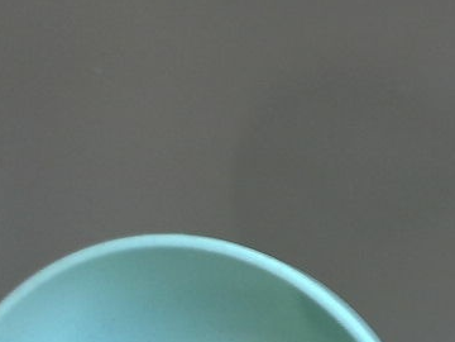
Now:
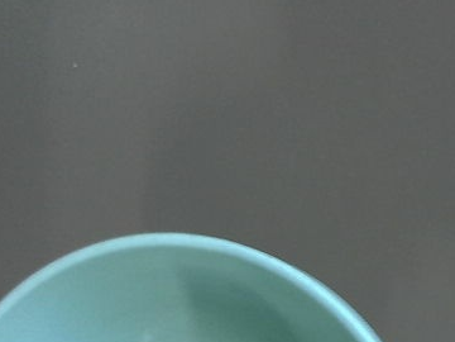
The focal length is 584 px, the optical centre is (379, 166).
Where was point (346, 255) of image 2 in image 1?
[20, 157]
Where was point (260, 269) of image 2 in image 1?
moved
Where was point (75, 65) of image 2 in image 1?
out of view
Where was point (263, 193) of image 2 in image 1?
out of view
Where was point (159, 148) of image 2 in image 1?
out of view
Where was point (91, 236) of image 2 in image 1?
out of view
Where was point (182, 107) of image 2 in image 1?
out of view
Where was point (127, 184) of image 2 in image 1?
out of view
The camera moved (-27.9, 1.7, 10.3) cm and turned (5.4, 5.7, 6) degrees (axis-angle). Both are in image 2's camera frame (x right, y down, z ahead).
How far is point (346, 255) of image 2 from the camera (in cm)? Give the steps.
Match in image 1: (20, 157)
Lens distortion: small
Without the rotation = (20, 157) rotated by (-5.4, -5.7, -6) degrees = (-64, 257)
Disparity in x = -64 - 346 = -410 px
Pixels from centre = -64 - 379 = -443 px
Depth = (focal length · move right - pixels from centre · move ahead) / disparity = (584 · (-27.9) - (-443) · 10.3) / (-410) = (-16293.6 - (-4562.9)) / (-410) = -11730.7 / (-410) = 28.6 cm
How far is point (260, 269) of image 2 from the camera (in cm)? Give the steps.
Match in image 1: it moved, so can't triangulate
Depth by eye ≈ 20.1 cm
